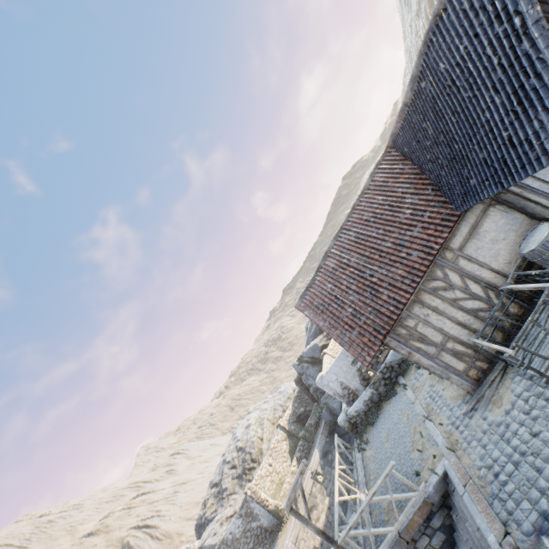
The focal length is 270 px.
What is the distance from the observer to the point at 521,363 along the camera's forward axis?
236 inches

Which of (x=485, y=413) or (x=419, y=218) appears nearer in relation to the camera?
(x=485, y=413)

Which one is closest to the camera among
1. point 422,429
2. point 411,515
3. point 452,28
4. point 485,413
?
point 452,28

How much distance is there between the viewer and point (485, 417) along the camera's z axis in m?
7.18

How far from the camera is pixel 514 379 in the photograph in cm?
698

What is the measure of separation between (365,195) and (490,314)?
6.22m

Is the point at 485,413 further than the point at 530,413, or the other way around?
the point at 485,413

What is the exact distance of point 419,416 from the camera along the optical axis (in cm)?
1014

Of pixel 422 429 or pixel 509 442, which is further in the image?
pixel 422 429

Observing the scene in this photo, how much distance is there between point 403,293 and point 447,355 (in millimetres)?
2167

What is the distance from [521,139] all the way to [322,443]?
22597mm

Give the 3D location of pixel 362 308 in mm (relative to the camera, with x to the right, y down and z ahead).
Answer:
(3008, 1159, 9391)

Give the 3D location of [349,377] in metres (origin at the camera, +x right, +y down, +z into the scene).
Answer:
(4.13, 5.64, 15.10)

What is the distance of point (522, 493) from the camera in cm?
529

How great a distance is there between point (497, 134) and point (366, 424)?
1405cm

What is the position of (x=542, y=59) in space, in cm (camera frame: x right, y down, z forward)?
(399, -320, 409)

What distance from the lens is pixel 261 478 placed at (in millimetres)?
20984

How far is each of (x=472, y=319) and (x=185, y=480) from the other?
71807 millimetres

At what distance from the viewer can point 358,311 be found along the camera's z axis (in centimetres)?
942

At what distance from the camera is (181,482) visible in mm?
59625

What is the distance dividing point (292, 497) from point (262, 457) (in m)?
20.8

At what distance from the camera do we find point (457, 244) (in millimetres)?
8133

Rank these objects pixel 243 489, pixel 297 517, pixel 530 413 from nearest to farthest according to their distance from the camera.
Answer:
pixel 530 413 < pixel 297 517 < pixel 243 489
